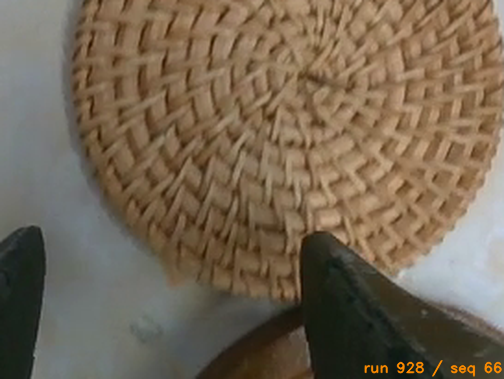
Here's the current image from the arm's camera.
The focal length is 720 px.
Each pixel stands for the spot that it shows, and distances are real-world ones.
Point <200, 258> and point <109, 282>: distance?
Just about 0.020 metres.
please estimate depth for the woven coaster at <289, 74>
Roughly 0.159 metres from the viewpoint.
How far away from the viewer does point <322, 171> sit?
It's roughly 0.163 metres from the lens.
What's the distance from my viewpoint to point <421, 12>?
It's 0.168 metres away.
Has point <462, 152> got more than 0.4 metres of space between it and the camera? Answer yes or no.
no
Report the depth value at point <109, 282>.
About 0.155 metres from the camera.
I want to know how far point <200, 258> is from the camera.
0.156 metres from the camera.
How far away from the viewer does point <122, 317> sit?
0.156 metres, roughly.
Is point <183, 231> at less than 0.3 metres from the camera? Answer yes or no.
yes
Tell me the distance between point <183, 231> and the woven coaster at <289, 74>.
My estimate is 0.041 metres.
